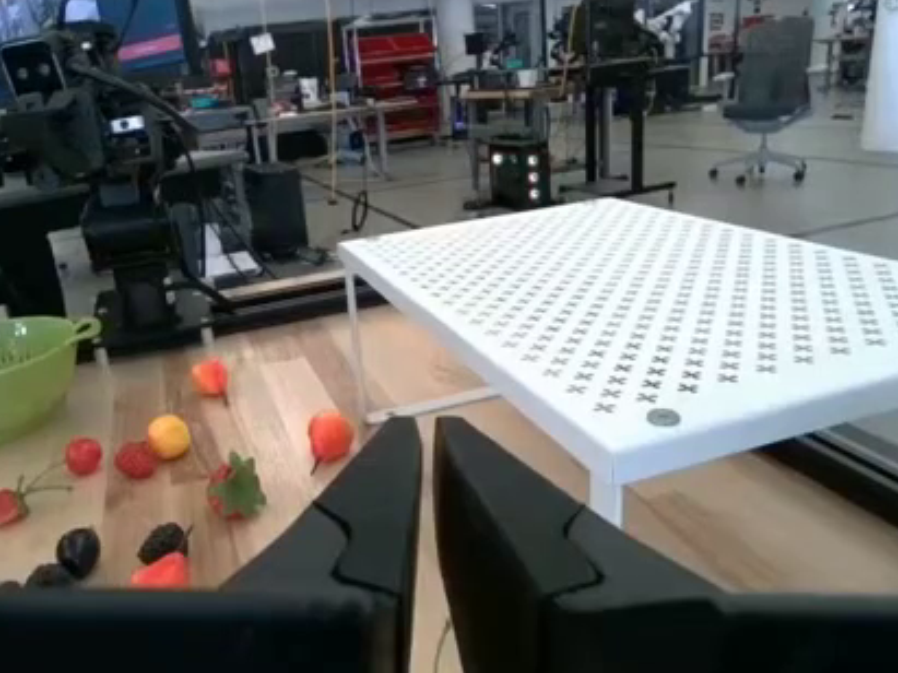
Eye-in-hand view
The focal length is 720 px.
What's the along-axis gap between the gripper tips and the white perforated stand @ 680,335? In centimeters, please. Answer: 16.4 centimeters from the fingertips.
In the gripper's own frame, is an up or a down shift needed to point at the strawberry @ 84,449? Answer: For pointing at the strawberry @ 84,449, the required vertical shift in the gripper's frame is down.
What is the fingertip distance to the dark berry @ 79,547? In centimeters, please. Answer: Roughly 34.1 centimeters.
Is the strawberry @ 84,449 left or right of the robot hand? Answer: I'd say left.
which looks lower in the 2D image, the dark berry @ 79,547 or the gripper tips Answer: In the 2D image, the dark berry @ 79,547 appears lower than the gripper tips.
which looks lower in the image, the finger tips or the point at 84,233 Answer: In the image, the finger tips appear lower than the point at 84,233.
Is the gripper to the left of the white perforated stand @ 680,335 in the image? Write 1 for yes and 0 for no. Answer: 1
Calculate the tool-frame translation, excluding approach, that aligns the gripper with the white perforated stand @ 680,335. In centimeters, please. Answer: Shift 11.4 centimeters to the right and 4.6 centimeters down.
